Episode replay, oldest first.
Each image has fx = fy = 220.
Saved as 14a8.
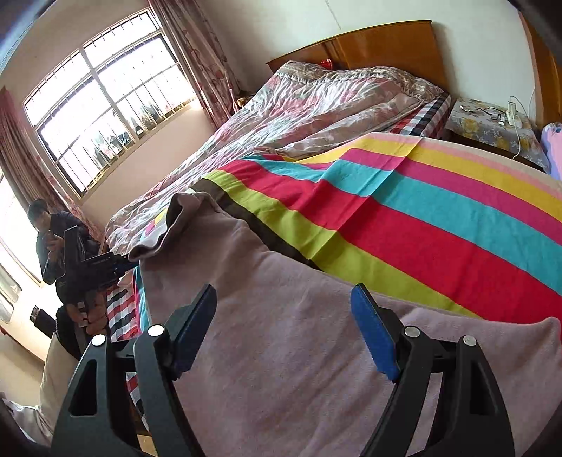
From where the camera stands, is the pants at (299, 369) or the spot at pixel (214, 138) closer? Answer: The pants at (299, 369).
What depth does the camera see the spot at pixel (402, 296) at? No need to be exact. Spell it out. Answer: Sixteen centimetres.
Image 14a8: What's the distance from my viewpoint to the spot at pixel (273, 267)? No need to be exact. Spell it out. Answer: Twenty-two centimetres.
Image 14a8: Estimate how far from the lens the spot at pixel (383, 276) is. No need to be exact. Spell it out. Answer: Eighteen centimetres.
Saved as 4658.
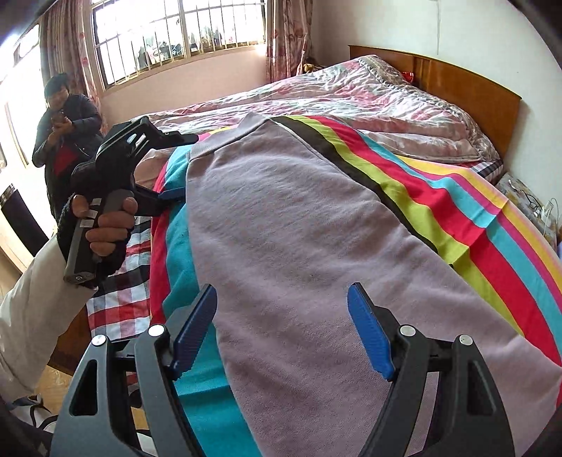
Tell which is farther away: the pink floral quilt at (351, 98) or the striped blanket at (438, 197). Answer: The pink floral quilt.
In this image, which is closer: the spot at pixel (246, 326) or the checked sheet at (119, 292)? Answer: The spot at pixel (246, 326).
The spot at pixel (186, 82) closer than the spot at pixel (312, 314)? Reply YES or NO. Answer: NO.
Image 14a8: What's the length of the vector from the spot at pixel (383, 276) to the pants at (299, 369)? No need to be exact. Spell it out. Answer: Eleven centimetres.
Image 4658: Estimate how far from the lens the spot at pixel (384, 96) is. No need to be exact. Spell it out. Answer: One hundred four centimetres.
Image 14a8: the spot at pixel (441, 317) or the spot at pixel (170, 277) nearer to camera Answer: The spot at pixel (441, 317).
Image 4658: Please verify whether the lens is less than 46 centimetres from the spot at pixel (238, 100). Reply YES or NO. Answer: NO.
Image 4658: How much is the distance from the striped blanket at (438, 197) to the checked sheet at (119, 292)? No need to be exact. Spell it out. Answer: Sixty-four centimetres.
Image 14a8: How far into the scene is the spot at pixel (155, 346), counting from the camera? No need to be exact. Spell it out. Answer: Six centimetres.
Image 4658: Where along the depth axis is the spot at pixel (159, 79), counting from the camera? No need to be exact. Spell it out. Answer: One hundred thirty-two centimetres.
